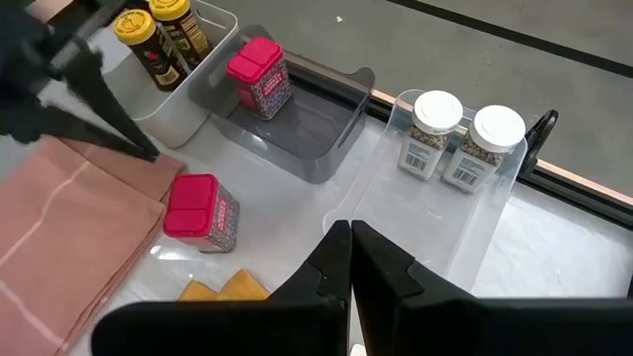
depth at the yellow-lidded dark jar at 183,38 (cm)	43.6
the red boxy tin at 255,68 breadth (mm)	88
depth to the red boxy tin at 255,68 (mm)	378
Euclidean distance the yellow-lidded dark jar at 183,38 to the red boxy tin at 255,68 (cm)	14.1
